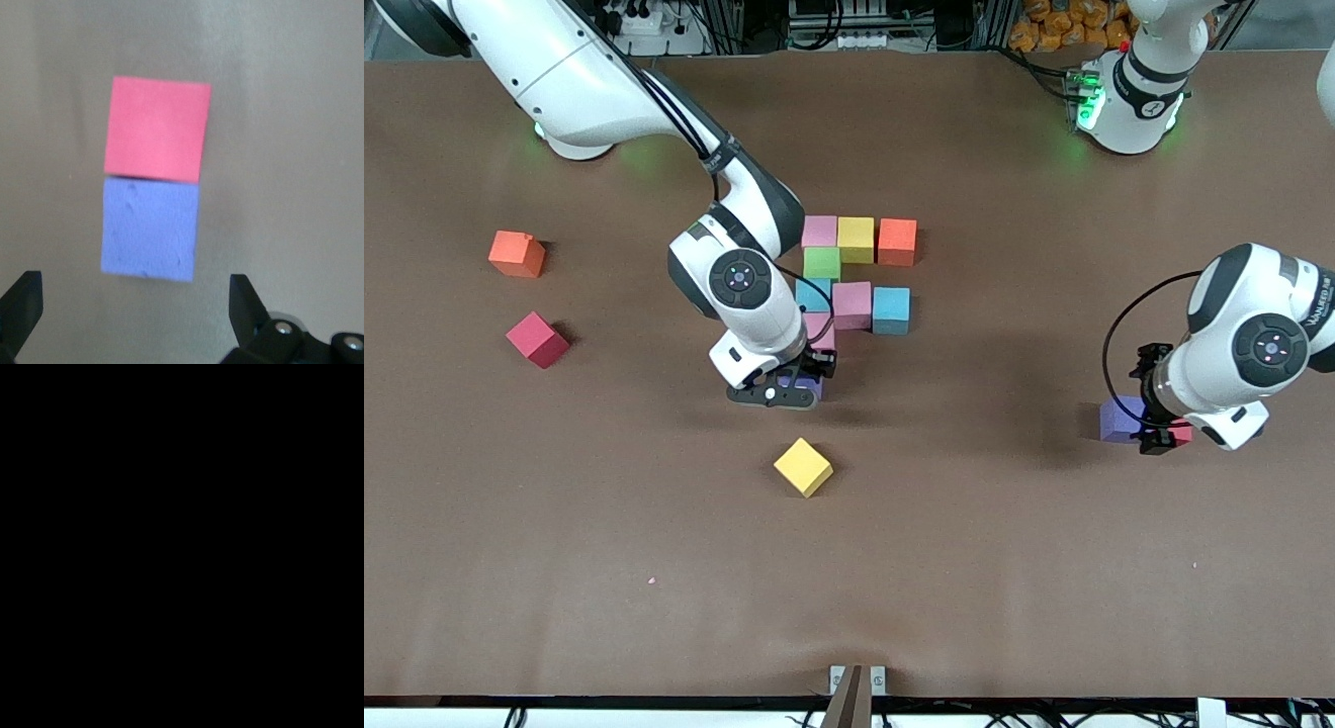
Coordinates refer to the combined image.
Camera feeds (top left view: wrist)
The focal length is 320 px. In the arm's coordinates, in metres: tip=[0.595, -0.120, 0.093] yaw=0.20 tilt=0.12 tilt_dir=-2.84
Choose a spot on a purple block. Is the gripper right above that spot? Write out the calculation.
Purple block: pixel (149, 229)
Going straight down, the gripper lands at: (147, 263)
Gap right in the picture ~ 0.001 m
Gap up in the picture ~ 0.022 m
Picture right, in the arm's axes = (cos(yaw), sin(yaw)) = (cos(0.20), sin(0.20)) = (0.980, 0.199)
Picture up, in the arm's axes = (-sin(yaw), cos(yaw)) = (-0.199, 0.980)
Move = gap right * picture right + gap up * picture up = 0.001 * (0.980, 0.199) + 0.022 * (-0.199, 0.980) = (-0.003, 0.022) m
Target = tip + move = (0.595, -0.120) + (-0.003, 0.022) = (0.592, -0.098) m
Length of the move = sqrt((-0.003)**2 + 0.022**2) = 0.022 m
Lined up (within 0.02 m)? 0.022 >= 0.02, so no
